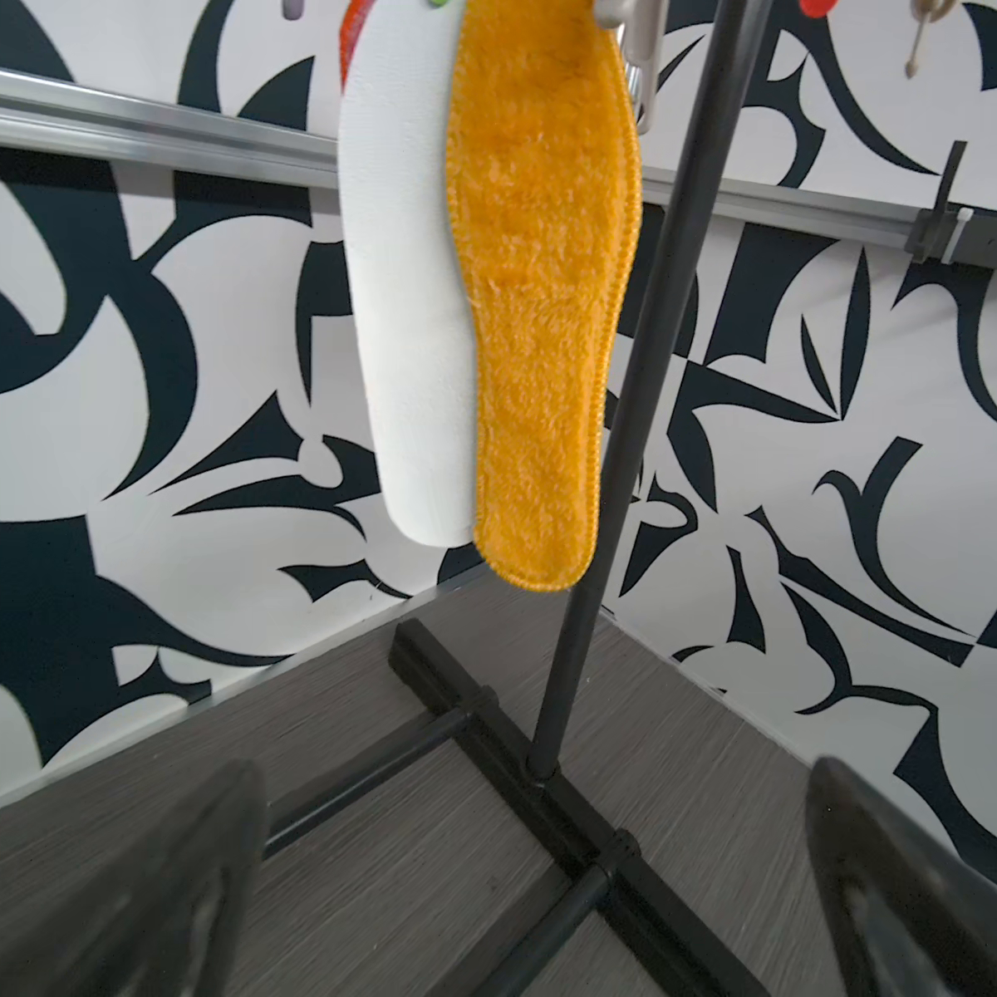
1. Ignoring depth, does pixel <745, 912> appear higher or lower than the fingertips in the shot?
Lower.
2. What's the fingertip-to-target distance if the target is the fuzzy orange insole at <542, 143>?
8.0in.
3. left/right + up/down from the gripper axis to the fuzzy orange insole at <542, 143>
Right: 0.3in and up: 3.9in.
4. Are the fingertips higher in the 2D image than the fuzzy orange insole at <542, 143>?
No.
